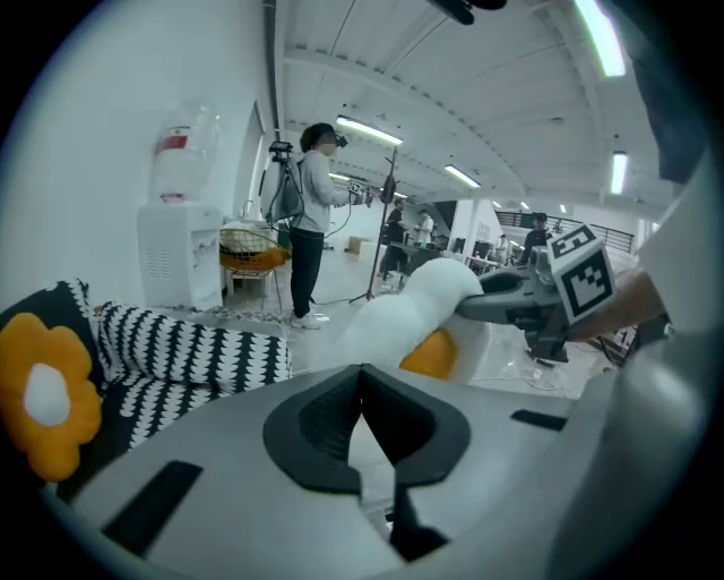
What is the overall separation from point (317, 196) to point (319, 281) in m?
1.653

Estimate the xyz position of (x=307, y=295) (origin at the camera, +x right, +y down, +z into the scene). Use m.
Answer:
(-0.433, 0.094, 1.345)

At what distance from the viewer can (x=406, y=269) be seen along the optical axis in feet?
9.763

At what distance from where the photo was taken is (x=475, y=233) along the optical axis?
15.376 ft

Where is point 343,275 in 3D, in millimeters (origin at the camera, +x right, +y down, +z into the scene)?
(-319, -140, 3112)

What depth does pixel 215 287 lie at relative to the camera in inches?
28.60

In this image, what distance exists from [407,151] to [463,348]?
14.889ft

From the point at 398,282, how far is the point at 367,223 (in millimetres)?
3520

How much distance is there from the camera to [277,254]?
105.8 centimetres

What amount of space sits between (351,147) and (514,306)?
185.05 inches

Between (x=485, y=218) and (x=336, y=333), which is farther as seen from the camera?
(x=485, y=218)

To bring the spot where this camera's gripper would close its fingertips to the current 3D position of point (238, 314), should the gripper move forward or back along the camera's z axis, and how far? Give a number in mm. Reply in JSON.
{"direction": "forward", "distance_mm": 253}

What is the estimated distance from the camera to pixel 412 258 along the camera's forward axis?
274.2 centimetres

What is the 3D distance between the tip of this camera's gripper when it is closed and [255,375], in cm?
36.7

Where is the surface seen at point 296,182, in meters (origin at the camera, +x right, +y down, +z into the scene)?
(-0.409, -0.645, 0.968)

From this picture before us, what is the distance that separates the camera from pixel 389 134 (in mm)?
2341

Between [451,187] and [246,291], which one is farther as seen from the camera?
[451,187]

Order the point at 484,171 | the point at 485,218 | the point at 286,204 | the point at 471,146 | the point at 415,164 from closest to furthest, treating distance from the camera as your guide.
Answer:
the point at 286,204 → the point at 471,146 → the point at 484,171 → the point at 415,164 → the point at 485,218

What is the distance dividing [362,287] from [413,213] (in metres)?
4.567

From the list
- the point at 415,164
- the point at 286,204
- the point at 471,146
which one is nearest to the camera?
the point at 286,204

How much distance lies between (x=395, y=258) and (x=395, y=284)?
506mm

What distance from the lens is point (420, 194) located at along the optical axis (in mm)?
5618

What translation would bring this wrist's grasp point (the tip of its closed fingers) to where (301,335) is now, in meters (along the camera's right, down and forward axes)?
(-0.453, 0.341, 1.105)

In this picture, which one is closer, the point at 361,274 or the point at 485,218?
the point at 361,274

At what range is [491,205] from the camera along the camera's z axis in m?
4.504

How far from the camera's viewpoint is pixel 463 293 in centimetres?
19.4

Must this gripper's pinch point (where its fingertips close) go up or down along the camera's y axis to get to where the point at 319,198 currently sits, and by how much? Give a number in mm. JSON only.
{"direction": "up", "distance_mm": 613}
